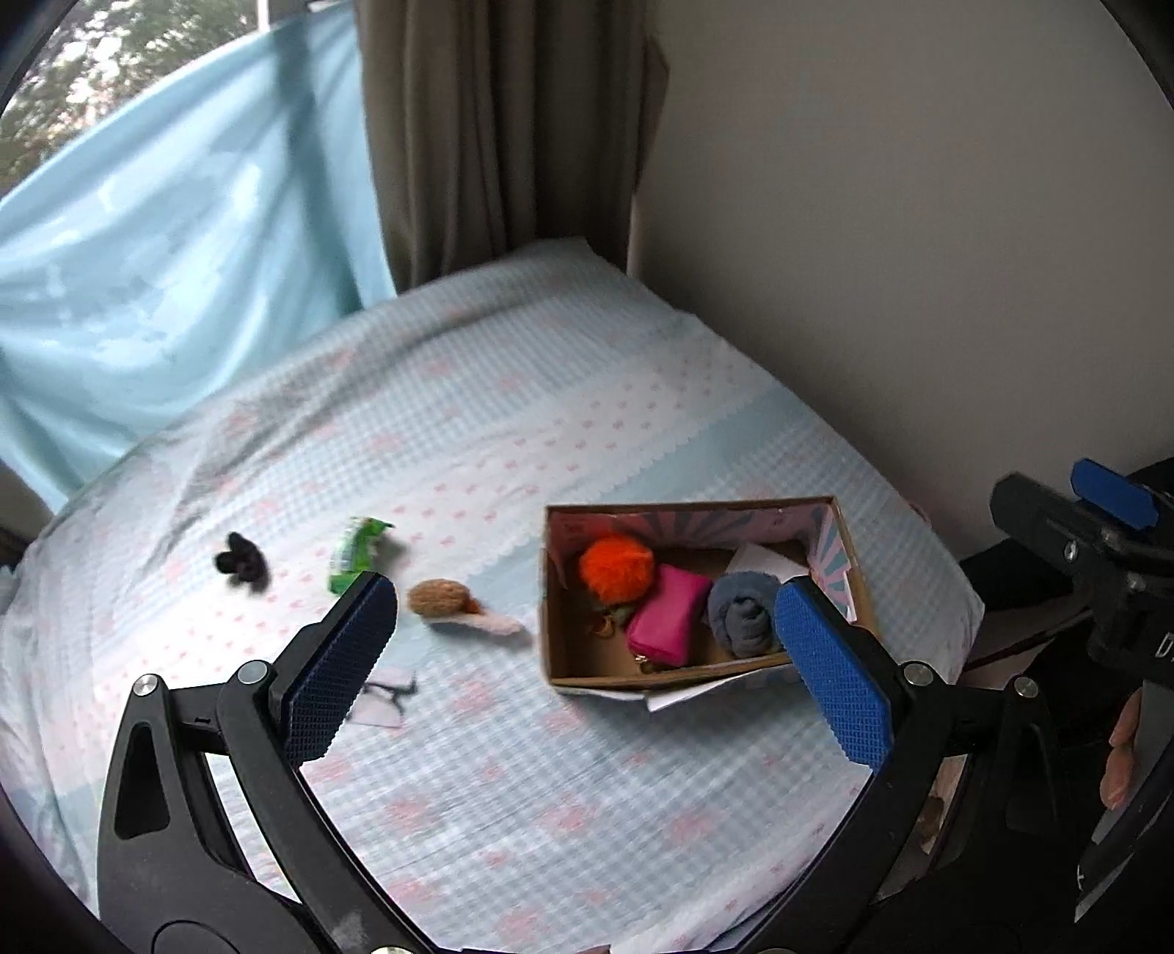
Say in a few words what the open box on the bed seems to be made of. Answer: Brown cardboard
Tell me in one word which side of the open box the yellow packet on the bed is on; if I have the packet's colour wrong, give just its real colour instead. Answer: Green
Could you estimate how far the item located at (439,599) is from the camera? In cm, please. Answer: 44.5 cm
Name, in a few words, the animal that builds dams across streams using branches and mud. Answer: The beaver
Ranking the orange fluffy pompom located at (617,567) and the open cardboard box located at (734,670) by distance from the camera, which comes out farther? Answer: the orange fluffy pompom
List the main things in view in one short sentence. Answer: A bed with a patterned sheet holds an open box with a fluffy ball, a pink pouch and a rolled grey cloth, plus a brush-like item, a crinkly packet, a small black object and a pair of glasses, near curtains and a window.
